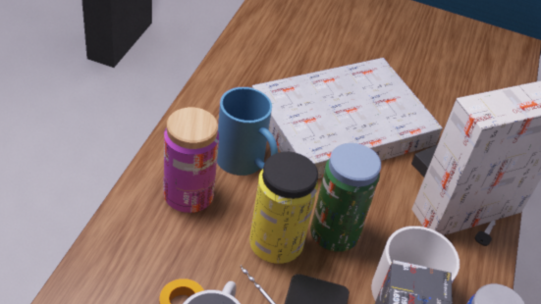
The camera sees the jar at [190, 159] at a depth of 876 millimetres.
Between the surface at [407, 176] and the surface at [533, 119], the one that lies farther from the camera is the surface at [407, 176].
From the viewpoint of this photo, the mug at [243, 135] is 957 millimetres away.
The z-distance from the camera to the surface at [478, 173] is 891 millimetres.
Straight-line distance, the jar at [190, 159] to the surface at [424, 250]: 319 millimetres.
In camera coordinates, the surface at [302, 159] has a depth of 850 millimetres.
